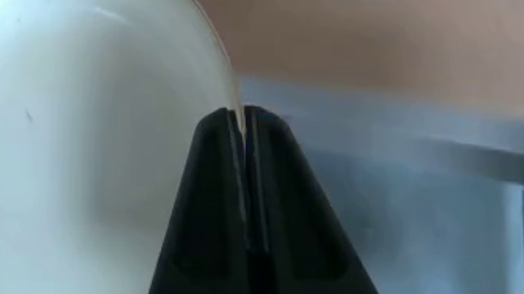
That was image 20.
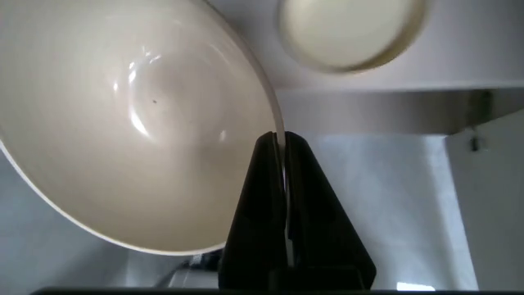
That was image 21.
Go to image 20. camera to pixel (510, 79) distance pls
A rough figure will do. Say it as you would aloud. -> Seven inches.
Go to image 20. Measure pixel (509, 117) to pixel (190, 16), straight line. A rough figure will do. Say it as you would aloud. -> Four inches.
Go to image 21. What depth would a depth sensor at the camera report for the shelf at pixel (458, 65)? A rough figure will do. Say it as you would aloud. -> Eleven inches.
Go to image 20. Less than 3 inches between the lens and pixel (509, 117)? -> Nope.
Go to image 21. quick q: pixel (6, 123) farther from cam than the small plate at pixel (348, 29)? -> Nope.
